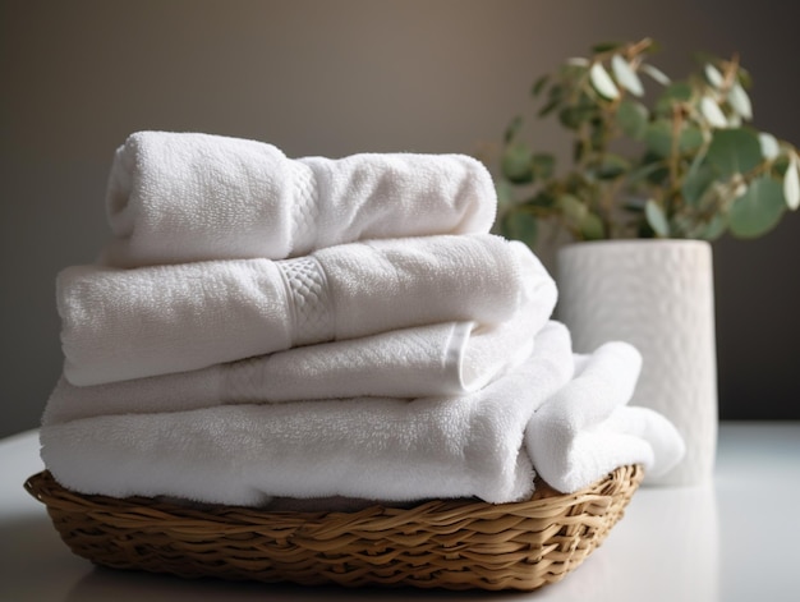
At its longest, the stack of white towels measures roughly 37.8 centimetres.
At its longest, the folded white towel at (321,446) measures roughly 30.5 centimetres.
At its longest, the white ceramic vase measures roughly 21.7 centimetres.
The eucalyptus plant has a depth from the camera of 137.2 centimetres.
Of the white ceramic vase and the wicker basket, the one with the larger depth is the white ceramic vase.
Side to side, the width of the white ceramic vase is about 12.3 centimetres.
